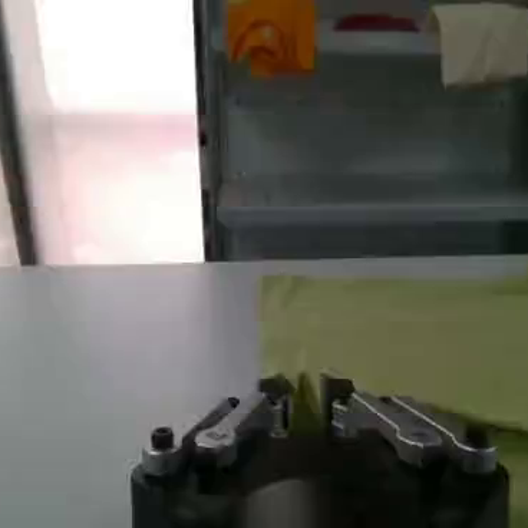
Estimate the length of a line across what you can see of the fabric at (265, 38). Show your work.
True size ≈ 17.8 cm
Edge pixels: (227, 38), (314, 38)
Size in pixels = 314 - 227 = 87 px
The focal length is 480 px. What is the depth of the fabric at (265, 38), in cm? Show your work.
Depth = focal length * true size / size in pixels = 480 * 17.8 / 87 = 98.2 cm
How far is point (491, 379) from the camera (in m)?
0.32
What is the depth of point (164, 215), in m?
1.66
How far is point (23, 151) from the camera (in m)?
1.59
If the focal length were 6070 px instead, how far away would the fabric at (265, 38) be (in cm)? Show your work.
Depth = focal length * true size / size in pixels = 6070 * 17.8 / 87 = 1241.9 cm
